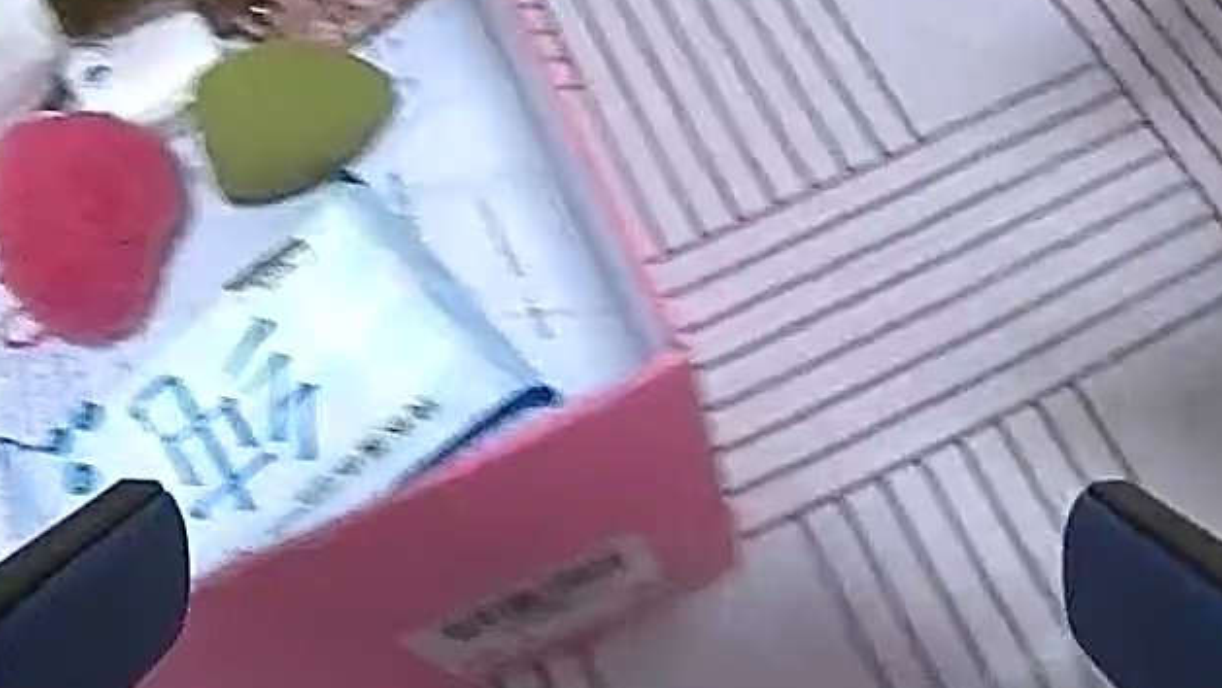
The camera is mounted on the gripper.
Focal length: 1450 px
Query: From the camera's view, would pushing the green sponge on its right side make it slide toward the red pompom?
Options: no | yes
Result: yes
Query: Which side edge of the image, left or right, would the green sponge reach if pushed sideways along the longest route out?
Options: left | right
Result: right
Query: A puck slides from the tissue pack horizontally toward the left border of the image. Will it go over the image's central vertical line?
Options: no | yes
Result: no
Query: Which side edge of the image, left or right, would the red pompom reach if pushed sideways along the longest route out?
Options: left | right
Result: right
